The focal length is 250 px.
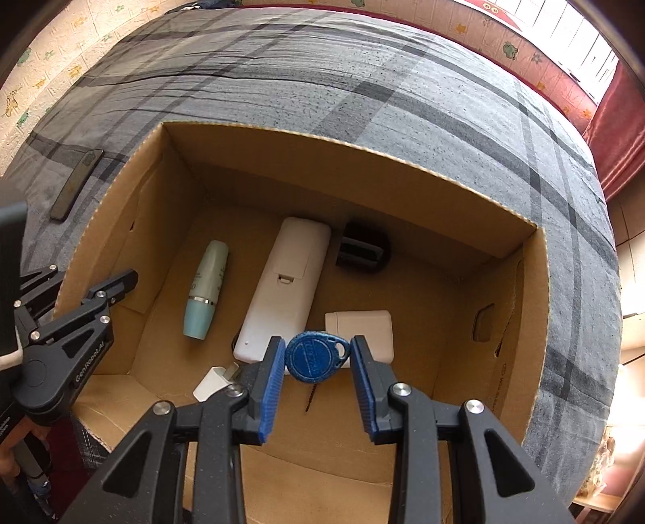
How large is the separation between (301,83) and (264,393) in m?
0.43

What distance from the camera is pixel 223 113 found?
292 millimetres

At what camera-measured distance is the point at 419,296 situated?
21.2 centimetres

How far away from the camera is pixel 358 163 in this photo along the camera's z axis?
0.14 metres

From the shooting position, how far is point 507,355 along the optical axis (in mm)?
118

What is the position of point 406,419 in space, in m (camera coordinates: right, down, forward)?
(0.026, 0.041, 0.061)

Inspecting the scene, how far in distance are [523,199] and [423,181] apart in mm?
281

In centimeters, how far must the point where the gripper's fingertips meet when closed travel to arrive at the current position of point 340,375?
7.9

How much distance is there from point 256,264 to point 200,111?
0.30 meters

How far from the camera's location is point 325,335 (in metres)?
0.12

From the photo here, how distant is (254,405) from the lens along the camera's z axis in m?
0.07

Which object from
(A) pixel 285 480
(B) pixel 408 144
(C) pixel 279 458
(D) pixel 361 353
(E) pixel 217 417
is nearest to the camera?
(E) pixel 217 417

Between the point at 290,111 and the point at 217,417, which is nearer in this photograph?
the point at 217,417

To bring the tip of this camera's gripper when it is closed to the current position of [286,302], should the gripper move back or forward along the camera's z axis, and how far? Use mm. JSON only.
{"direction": "forward", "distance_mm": 56}

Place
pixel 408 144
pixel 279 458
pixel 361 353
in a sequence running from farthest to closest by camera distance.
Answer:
pixel 408 144, pixel 279 458, pixel 361 353

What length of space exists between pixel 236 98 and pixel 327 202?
0.965 ft

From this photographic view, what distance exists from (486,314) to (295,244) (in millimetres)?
166

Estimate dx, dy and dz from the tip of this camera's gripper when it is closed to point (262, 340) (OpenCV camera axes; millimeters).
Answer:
(-42, 7, 44)

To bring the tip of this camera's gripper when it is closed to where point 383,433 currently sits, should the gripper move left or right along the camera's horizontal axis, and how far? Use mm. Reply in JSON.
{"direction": "right", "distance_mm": 19}

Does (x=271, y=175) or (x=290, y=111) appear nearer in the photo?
(x=271, y=175)

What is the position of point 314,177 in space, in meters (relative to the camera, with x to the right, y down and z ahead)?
(-0.002, -0.068, 0.157)

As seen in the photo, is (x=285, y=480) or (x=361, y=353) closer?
(x=361, y=353)

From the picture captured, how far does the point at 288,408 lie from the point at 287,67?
0.53 metres

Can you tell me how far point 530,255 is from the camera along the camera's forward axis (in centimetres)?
12.1

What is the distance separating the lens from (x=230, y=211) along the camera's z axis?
0.770ft

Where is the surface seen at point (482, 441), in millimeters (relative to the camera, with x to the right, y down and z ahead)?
(46, 45, 47)

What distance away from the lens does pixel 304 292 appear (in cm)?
19.1
